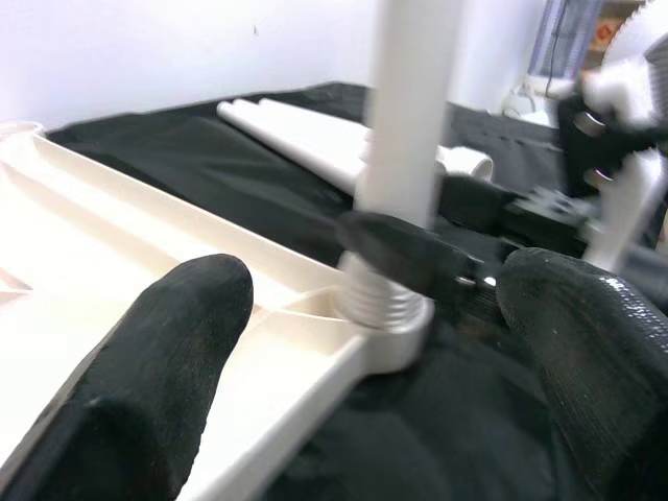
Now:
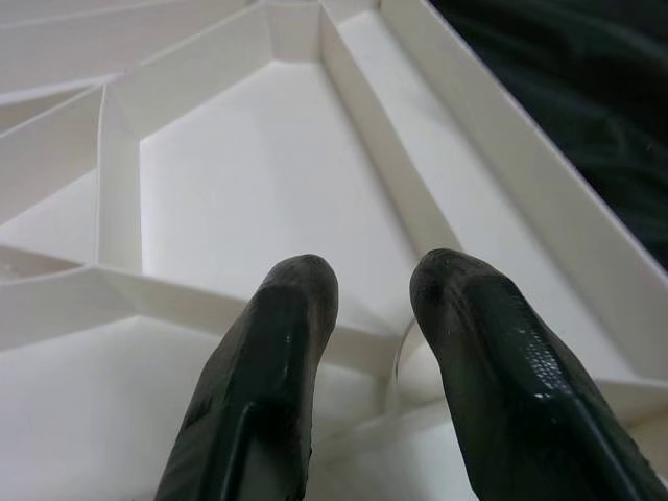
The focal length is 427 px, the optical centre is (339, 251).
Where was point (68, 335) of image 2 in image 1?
out of view
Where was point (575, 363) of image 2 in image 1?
on the gripper
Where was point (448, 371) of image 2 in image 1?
on the gripper
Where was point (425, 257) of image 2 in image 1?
on the gripper
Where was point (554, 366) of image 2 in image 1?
on the gripper
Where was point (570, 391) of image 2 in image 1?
on the gripper
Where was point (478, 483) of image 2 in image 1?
on the gripper
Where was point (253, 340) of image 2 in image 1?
on the gripper
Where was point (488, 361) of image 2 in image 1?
on the gripper
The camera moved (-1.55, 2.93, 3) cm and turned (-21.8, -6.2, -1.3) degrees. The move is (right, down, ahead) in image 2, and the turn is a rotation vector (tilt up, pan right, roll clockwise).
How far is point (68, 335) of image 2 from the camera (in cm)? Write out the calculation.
Same point in image 1: out of view, so can't triangulate
Depth ≈ 15.5 cm
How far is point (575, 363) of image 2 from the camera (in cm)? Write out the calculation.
Same point in image 1: it moves with the camera, so can't triangulate
Depth ≈ 6.1 cm
